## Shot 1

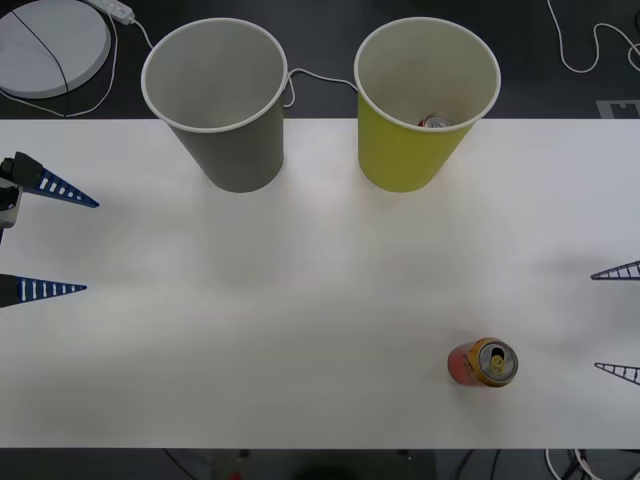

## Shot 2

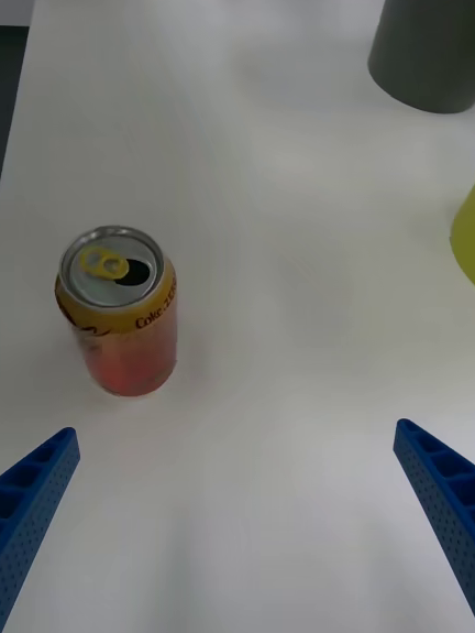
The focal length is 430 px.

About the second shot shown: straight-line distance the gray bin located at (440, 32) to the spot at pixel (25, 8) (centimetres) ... 202.5
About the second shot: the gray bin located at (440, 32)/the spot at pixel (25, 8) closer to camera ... gray bin located at (440, 32)
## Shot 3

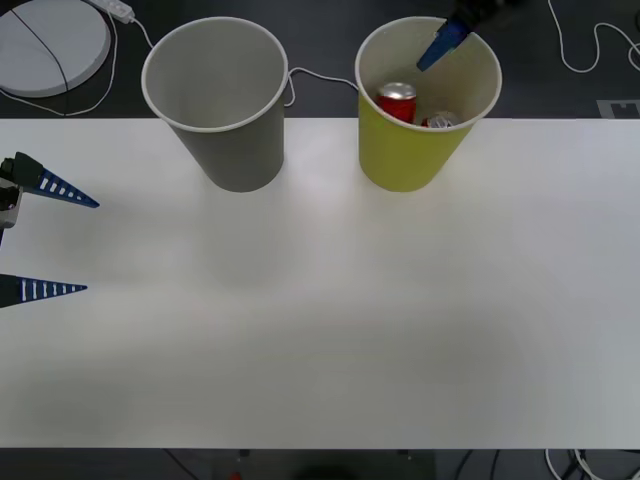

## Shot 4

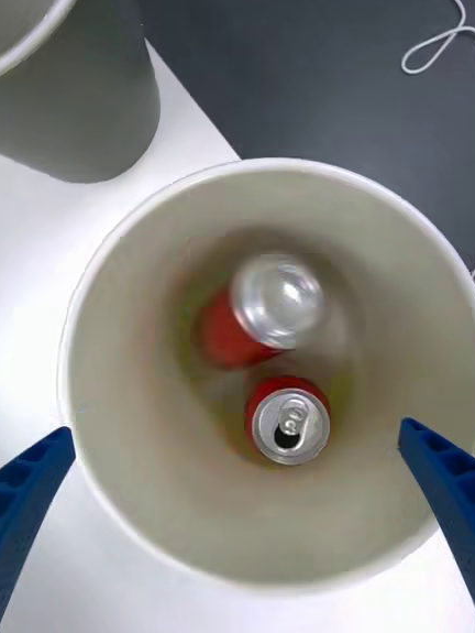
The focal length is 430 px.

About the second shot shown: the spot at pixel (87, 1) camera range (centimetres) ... 58.6
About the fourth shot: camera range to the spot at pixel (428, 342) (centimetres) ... 26.2
